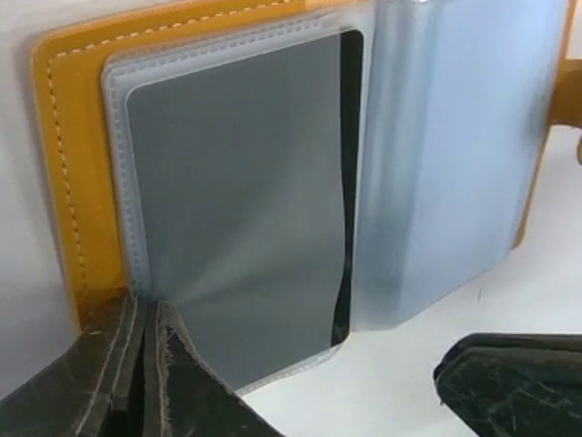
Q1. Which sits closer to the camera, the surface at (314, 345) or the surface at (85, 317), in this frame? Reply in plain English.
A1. Of the surface at (314, 345) and the surface at (85, 317), the lower depth value goes to the surface at (85, 317).

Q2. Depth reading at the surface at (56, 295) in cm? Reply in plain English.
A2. Along the camera's viewing axis, the surface at (56, 295) is 13.6 centimetres out.

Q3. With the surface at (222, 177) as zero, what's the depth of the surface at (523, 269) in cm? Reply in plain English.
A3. In this image, the surface at (523, 269) is behind the surface at (222, 177) by roughly 11.9 centimetres.

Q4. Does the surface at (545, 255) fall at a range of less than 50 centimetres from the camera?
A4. Yes.

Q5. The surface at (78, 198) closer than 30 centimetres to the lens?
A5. Yes.

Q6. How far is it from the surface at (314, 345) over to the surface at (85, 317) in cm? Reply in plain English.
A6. The distance from the surface at (314, 345) to the surface at (85, 317) is 7.1 centimetres.

